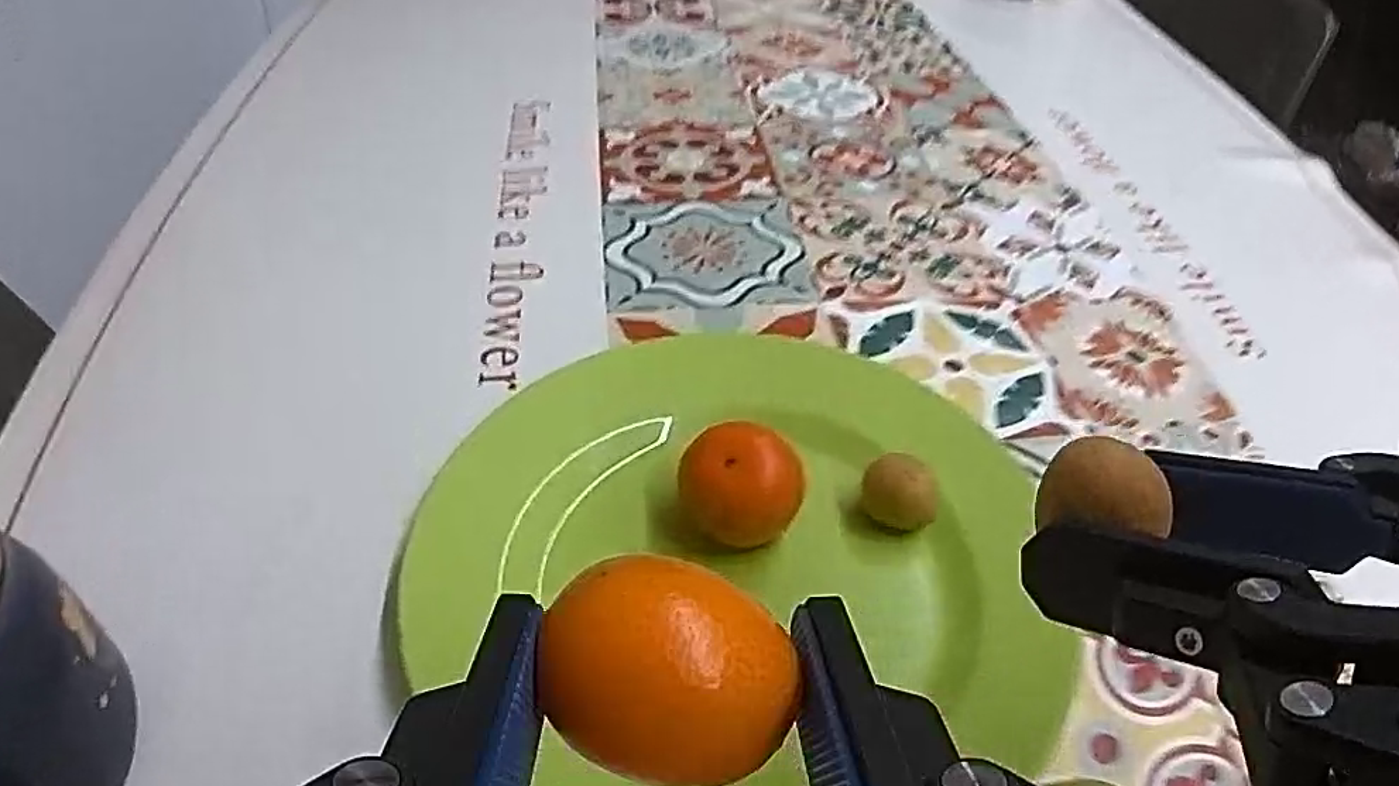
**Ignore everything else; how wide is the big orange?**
Approximately 0.035 m.

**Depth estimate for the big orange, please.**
Estimated at 0.101 m.

